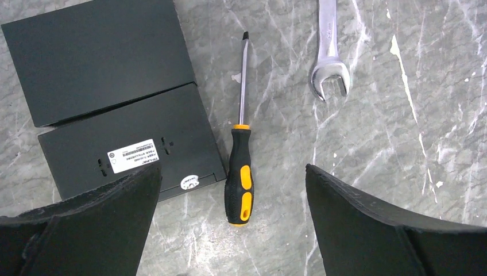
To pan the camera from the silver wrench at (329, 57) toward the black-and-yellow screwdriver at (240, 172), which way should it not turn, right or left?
right
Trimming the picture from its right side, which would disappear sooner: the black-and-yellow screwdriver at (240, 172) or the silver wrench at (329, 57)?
the silver wrench
